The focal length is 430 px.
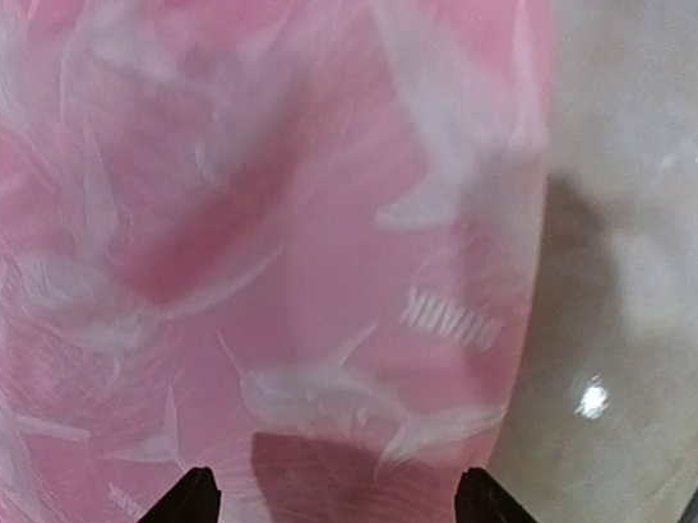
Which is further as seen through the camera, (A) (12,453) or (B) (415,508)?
(A) (12,453)

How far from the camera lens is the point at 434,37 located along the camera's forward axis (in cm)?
12.8

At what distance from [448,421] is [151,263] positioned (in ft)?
0.366

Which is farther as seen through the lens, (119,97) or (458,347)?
(119,97)

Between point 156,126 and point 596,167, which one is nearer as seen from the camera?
point 596,167

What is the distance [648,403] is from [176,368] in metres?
0.160

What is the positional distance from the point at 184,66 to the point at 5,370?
0.510ft

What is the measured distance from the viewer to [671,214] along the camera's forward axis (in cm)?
11.6

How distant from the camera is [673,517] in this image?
0.367 feet

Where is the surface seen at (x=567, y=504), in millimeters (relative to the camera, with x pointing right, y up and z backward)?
(74, -81, -119)

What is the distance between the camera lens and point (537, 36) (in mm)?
123

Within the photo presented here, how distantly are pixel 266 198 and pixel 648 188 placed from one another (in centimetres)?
12.4

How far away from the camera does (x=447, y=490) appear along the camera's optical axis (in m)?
0.125

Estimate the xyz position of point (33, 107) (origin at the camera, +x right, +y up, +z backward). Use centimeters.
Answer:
(-14.2, 7.1, -15.4)

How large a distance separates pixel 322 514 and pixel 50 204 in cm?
15.9

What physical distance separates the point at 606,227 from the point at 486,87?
0.057 metres

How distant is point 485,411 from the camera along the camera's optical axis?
0.408 ft

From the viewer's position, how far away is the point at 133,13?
0.147m

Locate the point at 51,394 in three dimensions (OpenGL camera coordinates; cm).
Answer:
(-12.5, -5.6, -14.9)

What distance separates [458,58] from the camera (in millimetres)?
127

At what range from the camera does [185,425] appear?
13.9 centimetres
